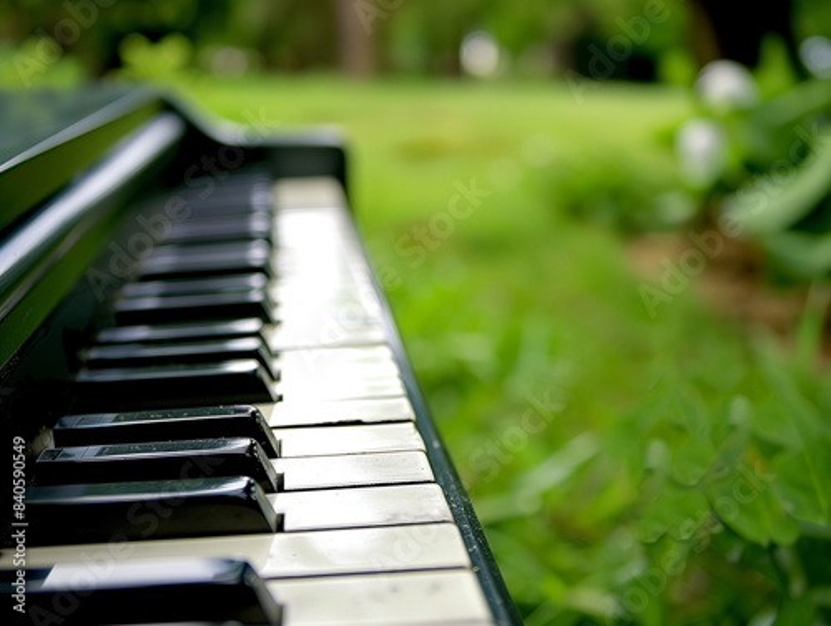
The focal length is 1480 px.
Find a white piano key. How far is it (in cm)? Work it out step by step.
Position in the image: (361, 507)
Opposite edges: (275, 508), (446, 503)
Span in the image = √((446 - 275)² + (508 - 503)²) = 171 px
True span ≈ 5.8 cm
Distance from the camera = focal length × true span / span in the image = 1480 × 5.8 / 171 = 50.2 cm
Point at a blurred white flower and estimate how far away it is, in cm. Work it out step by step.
Position in the image: (700, 151)
Opposite edges: (700, 118), (702, 188)
Span in the image = √((702 - 700)² + (188 - 118)²) = 70 px
True span ≈ 6.4 cm
Distance from the camera = focal length × true span / span in the image = 1480 × 6.4 / 70 = 135.3 cm
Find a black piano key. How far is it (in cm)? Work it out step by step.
Position in the image: (147, 510)
Opposite edges: (27, 513), (270, 507)
Span in the image = √((270 - 27)² + (513 - 507)²) = 243 px
True span ≈ 8.0 cm
Distance from the camera = focal length × true span / span in the image = 1480 × 8.0 / 243 = 48.7 cm
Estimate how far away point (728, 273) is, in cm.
149.4
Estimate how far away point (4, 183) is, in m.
0.555
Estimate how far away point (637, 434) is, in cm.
70.3
